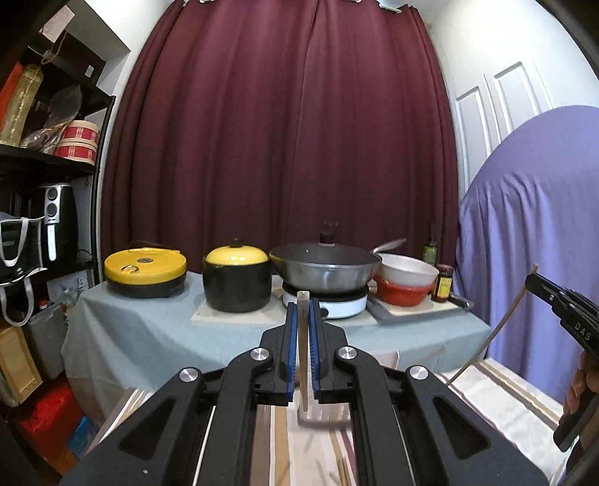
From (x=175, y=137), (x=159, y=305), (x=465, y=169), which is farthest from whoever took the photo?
(x=465, y=169)

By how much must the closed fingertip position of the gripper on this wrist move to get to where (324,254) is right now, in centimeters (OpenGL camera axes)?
(5.7, 2.7, -46.0)

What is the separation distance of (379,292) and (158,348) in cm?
68.2

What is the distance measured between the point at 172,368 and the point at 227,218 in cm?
66.6

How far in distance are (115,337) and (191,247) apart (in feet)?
1.798

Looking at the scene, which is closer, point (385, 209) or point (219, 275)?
point (219, 275)

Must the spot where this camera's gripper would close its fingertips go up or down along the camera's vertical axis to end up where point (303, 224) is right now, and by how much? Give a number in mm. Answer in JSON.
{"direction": "up", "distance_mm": 150}

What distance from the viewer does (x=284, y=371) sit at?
0.245ft

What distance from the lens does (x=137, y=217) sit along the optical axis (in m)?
0.865

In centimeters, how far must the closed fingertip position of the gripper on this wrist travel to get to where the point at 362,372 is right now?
6.6

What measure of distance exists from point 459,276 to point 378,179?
1.941 feet

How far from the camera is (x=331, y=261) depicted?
0.554m

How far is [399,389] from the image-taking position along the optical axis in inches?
2.56

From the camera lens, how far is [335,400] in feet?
0.223

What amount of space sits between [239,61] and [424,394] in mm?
1297

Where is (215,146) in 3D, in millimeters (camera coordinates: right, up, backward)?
(-391, 473, -904)

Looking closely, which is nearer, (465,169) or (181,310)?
(181,310)

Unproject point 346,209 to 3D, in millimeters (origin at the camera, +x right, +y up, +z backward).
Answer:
(197, 192, -1006)

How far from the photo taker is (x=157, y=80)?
73.8 cm

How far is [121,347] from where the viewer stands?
0.461 m

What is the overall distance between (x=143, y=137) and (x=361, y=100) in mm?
1063

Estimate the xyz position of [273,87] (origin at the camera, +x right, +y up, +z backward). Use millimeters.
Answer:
(-137, 768, -867)

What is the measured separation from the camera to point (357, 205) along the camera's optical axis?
3.298 ft

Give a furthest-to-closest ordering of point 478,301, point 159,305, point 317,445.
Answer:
point 478,301
point 159,305
point 317,445

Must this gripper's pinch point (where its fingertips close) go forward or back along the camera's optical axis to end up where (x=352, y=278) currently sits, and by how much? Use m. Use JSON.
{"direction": "forward", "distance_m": 0.426}

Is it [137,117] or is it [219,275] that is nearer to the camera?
[219,275]

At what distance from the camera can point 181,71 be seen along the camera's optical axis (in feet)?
2.588
